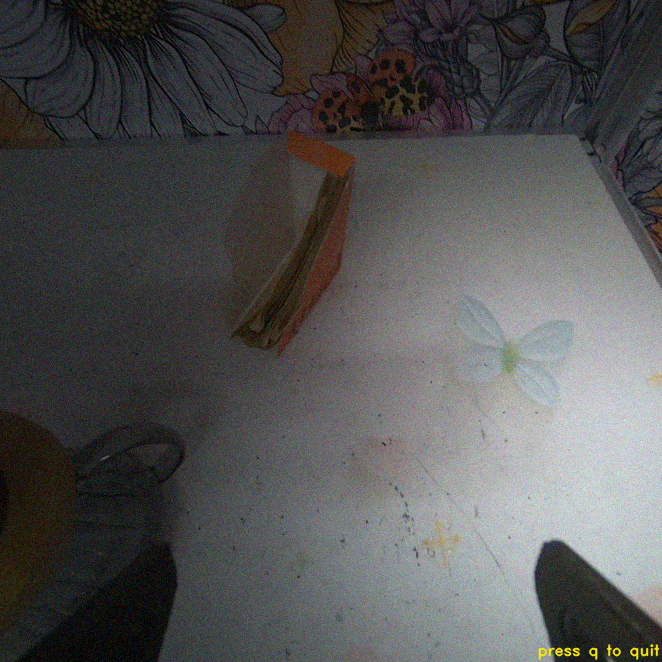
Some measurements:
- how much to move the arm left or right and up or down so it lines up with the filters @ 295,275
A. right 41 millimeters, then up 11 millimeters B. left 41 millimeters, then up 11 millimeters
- B. left 41 millimeters, then up 11 millimeters
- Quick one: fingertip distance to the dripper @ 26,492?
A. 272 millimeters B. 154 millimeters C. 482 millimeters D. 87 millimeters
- B. 154 millimeters
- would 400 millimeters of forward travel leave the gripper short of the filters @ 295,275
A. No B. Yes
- A. No
